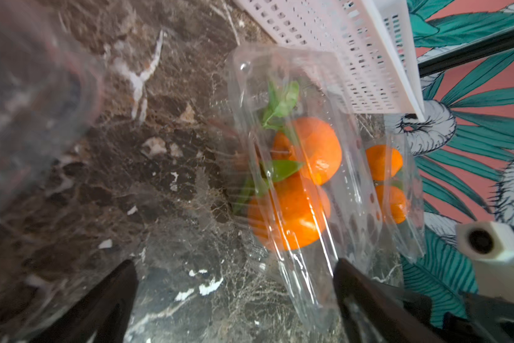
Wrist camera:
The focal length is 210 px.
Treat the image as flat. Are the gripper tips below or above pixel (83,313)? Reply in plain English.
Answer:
In the image, the gripper tips are above pixel (83,313).
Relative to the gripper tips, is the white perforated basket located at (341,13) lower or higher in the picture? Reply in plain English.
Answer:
The white perforated basket located at (341,13) is higher in the picture.
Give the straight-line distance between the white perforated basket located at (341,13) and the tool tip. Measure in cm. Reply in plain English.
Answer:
Close to 22.0 centimeters.
